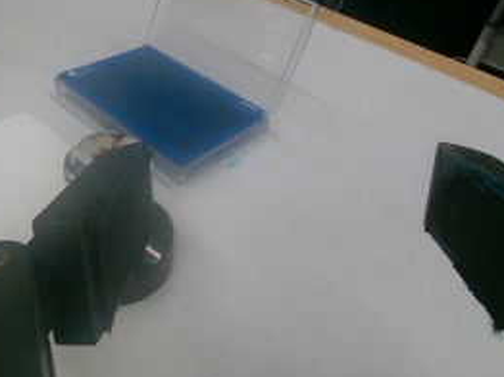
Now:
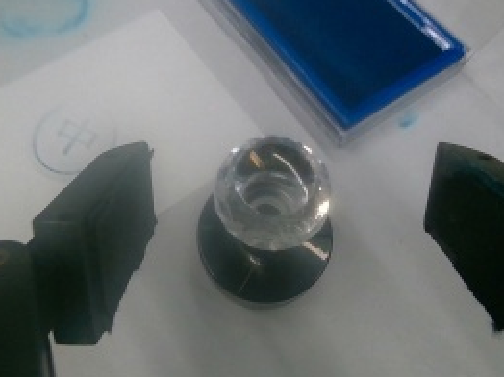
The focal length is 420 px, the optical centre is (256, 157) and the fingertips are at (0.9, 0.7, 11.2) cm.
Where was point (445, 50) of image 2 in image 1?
[251, 115]
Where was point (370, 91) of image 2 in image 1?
[198, 142]
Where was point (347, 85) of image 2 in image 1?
[180, 140]
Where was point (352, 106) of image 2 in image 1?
[185, 151]
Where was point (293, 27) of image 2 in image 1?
[137, 110]
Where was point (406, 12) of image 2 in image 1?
[221, 95]
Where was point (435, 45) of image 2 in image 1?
[244, 112]
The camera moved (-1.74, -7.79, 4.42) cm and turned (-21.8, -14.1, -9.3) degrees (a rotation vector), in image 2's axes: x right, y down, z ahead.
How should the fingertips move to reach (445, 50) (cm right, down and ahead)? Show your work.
Same point in image 1: (251, 115)
Lens distortion: small
Corrected for the turn = (251, 115) rotated by (21.8, 14.1, 9.3) degrees = (386, -57)
Parallax in y = -57 - 50 = -107 px
Pixels from centre = -57 - 157 = -214 px
Depth = (focal length * move down - pixels from centre * move ahead) / parallax = (420 * (-7.79) - (-214) * 4.42) / (-107) = (-3271.8 - (-945.88)) / (-107) = -2325.92 / (-107) = 21.7 cm
Right of the camera = (x - centre x) * depth / focal length = (445 - 256) * 21.7 / 420 = 9.8 cm
Down from the camera = (y - centre y) * depth / focal length = (50 - 157) * 21.7 / 420 = -5.5 cm
Offset = (right, down, depth) - fingertips = (9.8, -5.5, 21.7) - (0.9, 0.7, 11.2) = (8.9, -6.2, 10.5) cm
If I closed now, would that point be between the fingertips? no
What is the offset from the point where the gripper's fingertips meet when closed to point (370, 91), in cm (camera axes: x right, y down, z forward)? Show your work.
Same point in image 1: (198, 142)
Lens distortion: small
Corrected for the turn = (198, 142) rotated by (21.8, 14.1, 9.3) degrees = (320, -30)
Parallax in y = -30 - 91 = -121 px
Pixels from centre = -30 - 157 = -187 px
Depth = (focal length * move down - pixels from centre * move ahead) / parallax = (420 * (-7.79) - (-187) * 4.42) / (-121) = (-3271.8 - (-826.54)) / (-121) = -2445.26 / (-121) = 20.2 cm
Right of the camera = (x - centre x) * depth / focal length = (370 - 256) * 20.2 / 420 = 5.5 cm
Down from the camera = (y - centre y) * depth / focal length = (91 - 157) * 20.2 / 420 = -3.2 cm
Offset = (right, down, depth) - fingertips = (5.5, -3.2, 20.2) - (0.9, 0.7, 11.2) = (4.6, -3.9, 9.0) cm
If I closed now, would that point be between the fingertips? no
